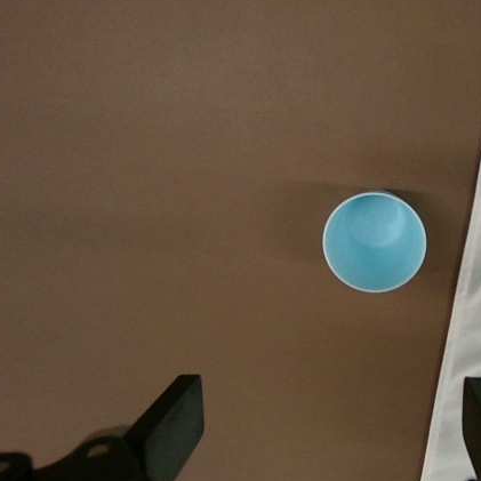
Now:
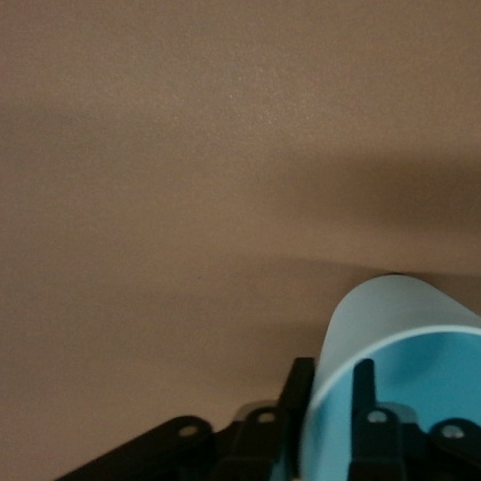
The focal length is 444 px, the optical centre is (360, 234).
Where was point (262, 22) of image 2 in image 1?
[311, 66]
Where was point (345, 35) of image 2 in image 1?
[350, 72]
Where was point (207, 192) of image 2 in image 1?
[284, 149]
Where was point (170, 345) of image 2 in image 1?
[264, 228]
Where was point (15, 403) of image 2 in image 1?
[184, 260]
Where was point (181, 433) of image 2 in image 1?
on the gripper
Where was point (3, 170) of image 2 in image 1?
[184, 140]
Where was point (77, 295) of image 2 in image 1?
[217, 202]
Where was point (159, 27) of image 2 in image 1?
[261, 69]
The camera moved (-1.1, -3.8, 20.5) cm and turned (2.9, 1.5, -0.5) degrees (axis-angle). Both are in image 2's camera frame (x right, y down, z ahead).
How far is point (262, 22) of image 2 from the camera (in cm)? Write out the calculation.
Same point in image 1: (311, 66)
Lens distortion: small
Without the rotation = (311, 66) rotated by (-2.9, -1.5, 0.5) degrees = (302, 90)
Disparity in y = 90 − 22 = 68 px
Pixels from centre = 90 − 234 = -144 px
Depth = (focal length × move down − pixels from centre × move ahead) / disparity = (444 × (-3.8) − (-144) × 20.5) / 68 = (-1687.2 − (-2952)) / 68 = 1264.8 / 68 = 18.6 cm
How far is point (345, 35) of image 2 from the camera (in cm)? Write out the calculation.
Same point in image 1: (350, 72)
Lens distortion: small
Without the rotation = (350, 72) rotated by (-2.9, -1.5, 0.5) degrees = (340, 97)
Disparity in y = 97 − 35 = 62 px
Pixels from centre = 97 − 234 = -137 px
Depth = (focal length × move down − pixels from centre × move ahead) / disparity = (444 × (-3.8) − (-137) × 20.5) / 62 = (-1687.2 − (-2808.5)) / 62 = 1121.3 / 62 = 18.1 cm
